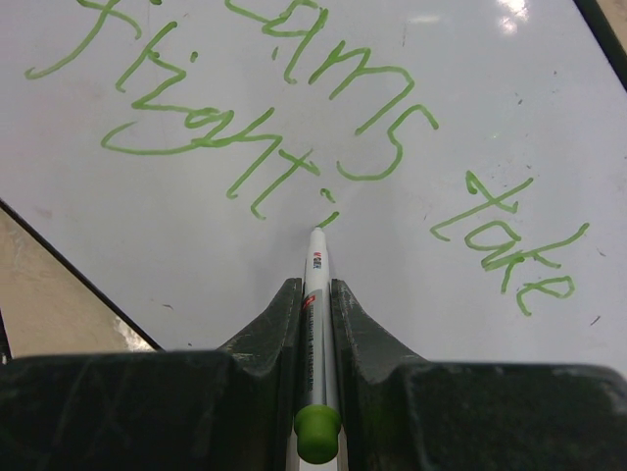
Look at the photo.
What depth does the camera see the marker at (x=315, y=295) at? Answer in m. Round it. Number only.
0.12
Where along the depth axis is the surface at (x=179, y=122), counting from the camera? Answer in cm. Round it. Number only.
19
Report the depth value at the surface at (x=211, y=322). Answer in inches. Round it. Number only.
9
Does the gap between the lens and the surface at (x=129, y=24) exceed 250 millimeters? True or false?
false
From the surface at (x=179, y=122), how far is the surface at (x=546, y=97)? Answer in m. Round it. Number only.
0.16
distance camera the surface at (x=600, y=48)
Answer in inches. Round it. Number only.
6
